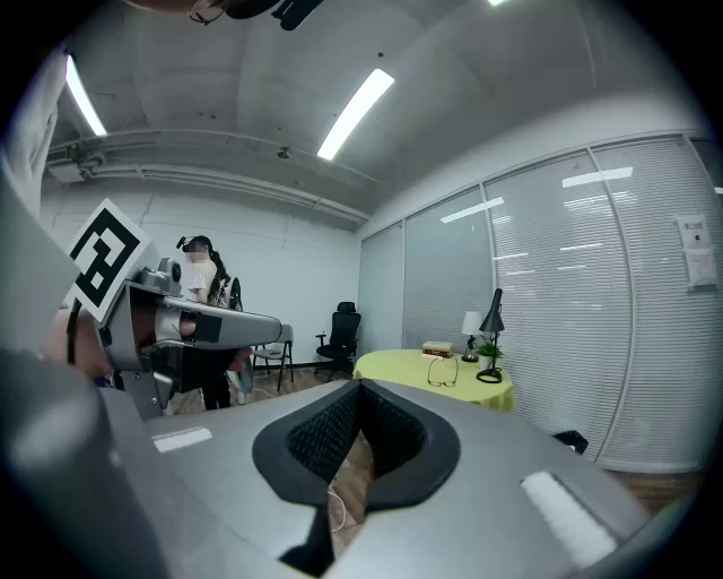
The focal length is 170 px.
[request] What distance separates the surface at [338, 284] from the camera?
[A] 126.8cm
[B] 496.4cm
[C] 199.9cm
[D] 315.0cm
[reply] D
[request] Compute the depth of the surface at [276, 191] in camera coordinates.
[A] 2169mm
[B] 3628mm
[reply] A
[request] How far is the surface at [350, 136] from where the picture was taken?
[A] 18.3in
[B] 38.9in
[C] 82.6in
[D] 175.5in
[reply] C
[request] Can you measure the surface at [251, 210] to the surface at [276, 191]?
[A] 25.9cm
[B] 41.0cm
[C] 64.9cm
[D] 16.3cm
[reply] C
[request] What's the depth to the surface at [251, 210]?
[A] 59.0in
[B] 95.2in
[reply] B
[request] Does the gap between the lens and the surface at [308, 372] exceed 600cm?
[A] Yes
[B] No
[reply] B
